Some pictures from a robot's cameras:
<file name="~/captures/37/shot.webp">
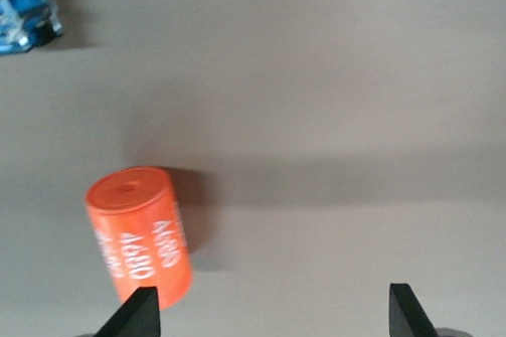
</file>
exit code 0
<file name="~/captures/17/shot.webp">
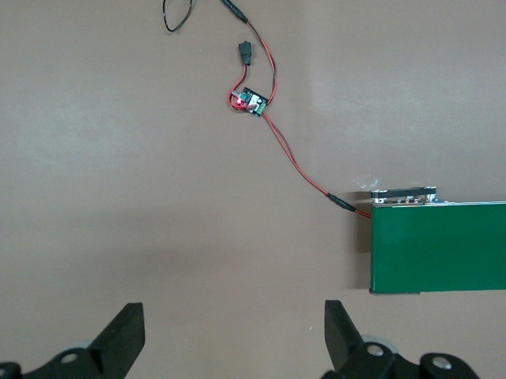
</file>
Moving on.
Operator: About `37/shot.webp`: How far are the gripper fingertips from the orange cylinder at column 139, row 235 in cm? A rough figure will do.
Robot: about 10 centimetres
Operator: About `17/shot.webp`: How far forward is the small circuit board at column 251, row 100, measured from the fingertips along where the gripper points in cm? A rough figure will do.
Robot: about 40 centimetres
